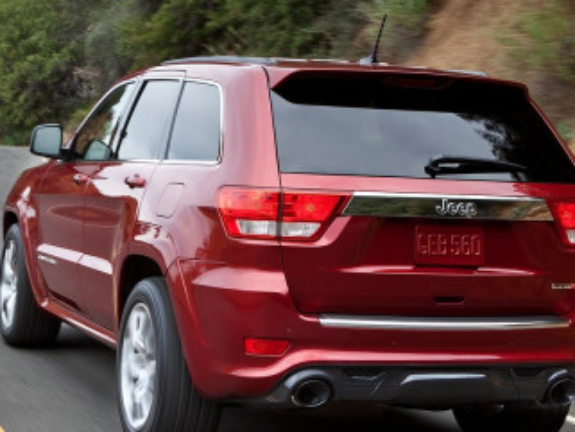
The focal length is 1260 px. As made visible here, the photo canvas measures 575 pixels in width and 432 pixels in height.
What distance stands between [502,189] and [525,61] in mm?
9025

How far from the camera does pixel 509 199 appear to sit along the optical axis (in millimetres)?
5241

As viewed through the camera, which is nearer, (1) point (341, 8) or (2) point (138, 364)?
(2) point (138, 364)

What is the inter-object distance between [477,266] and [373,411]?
1796mm

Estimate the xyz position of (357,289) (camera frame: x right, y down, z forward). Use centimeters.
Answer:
(28, 29, 504)

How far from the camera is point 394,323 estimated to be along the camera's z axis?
200 inches

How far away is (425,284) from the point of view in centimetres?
510

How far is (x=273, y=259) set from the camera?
16.5 feet

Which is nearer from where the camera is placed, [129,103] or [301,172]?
[301,172]

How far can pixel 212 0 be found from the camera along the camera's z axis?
27.1 m

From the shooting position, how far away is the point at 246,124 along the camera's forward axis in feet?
17.4

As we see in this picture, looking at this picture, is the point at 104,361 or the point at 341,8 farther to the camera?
the point at 341,8

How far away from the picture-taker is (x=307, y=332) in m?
5.02

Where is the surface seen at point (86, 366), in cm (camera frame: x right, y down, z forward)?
(-122, 91, 762)

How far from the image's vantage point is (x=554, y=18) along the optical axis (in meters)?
13.7

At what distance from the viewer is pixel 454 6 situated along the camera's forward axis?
17761mm

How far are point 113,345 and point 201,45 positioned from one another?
2172 centimetres

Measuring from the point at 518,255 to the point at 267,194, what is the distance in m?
1.10

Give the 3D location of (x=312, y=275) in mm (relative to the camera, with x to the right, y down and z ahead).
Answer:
(99, 235, 5023)

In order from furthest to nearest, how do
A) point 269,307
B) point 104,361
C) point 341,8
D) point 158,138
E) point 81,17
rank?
point 81,17, point 341,8, point 104,361, point 158,138, point 269,307

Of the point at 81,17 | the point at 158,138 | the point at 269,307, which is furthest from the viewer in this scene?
the point at 81,17

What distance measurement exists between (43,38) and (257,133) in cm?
5254

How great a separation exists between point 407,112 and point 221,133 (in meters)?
0.80
